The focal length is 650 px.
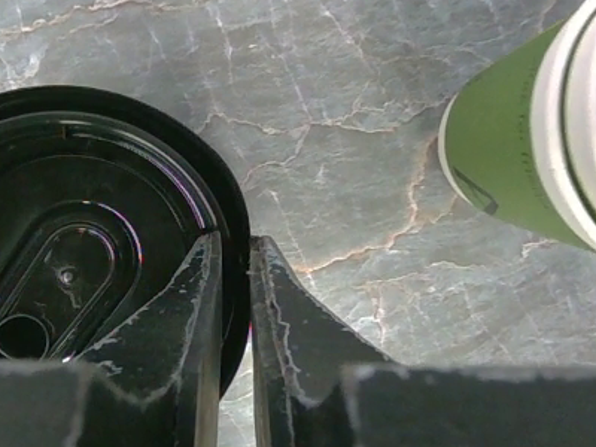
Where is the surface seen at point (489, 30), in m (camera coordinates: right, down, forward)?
(0.081, -0.082, 0.275)

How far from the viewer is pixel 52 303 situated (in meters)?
0.151

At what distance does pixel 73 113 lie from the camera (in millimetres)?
137

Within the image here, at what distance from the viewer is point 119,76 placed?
251 millimetres

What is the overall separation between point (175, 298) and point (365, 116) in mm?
182

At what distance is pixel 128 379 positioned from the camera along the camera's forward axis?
0.235ft

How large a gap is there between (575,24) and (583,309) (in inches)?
6.33

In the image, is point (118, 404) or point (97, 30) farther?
point (97, 30)

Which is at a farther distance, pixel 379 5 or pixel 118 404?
pixel 379 5

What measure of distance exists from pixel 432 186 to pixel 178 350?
8.19 inches

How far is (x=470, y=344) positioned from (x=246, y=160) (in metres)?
0.122

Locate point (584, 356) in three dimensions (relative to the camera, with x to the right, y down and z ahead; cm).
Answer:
(12.2, 5.6, 29.1)

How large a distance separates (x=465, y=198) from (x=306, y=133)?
0.073m

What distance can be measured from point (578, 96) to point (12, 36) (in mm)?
205

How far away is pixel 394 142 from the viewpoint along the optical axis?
0.889 ft

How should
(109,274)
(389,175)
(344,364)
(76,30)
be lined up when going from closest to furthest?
1. (344,364)
2. (109,274)
3. (76,30)
4. (389,175)

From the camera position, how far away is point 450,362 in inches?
11.06

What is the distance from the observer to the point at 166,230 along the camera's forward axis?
154 millimetres

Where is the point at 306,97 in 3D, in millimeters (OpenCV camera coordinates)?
(3, -52, 264)

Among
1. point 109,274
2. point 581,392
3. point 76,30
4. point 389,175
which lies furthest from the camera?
point 389,175

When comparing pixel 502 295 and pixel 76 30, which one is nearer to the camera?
pixel 76 30

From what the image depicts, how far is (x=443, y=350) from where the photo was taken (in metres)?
0.280

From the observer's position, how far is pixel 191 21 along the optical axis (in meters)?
0.254
